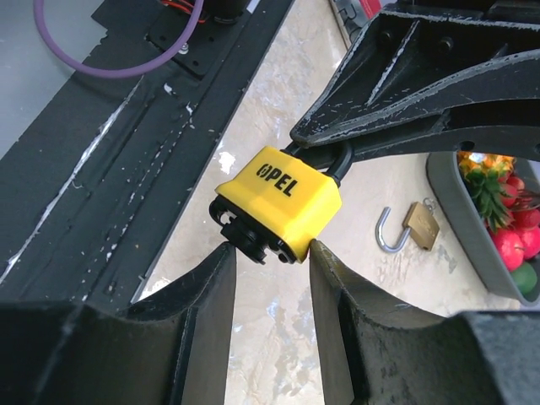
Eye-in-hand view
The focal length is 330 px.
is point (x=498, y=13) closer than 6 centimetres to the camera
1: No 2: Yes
1
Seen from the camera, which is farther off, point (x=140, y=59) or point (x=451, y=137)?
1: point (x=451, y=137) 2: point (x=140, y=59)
2
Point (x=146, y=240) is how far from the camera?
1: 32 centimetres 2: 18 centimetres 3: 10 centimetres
1
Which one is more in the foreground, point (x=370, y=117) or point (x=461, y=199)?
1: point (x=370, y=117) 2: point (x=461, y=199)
1
